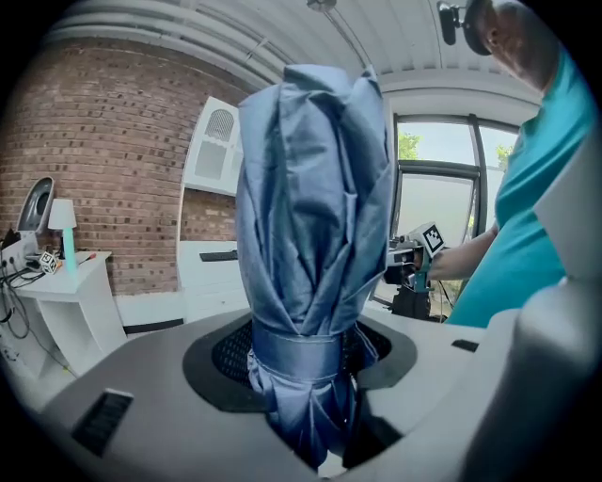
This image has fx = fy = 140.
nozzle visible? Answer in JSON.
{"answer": false}
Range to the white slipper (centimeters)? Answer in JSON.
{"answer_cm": null}
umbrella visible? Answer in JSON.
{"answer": true}
